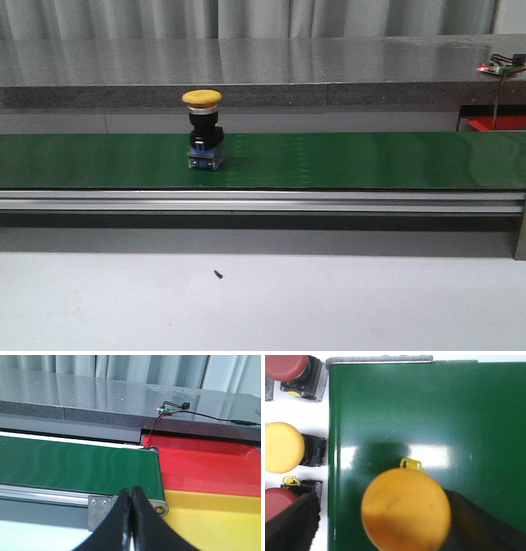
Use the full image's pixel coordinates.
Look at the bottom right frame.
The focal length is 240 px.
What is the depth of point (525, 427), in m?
0.177
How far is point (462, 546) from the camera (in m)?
0.097
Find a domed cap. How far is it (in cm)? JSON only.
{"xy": [406, 514], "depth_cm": 10.7}
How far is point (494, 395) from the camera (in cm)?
17.8
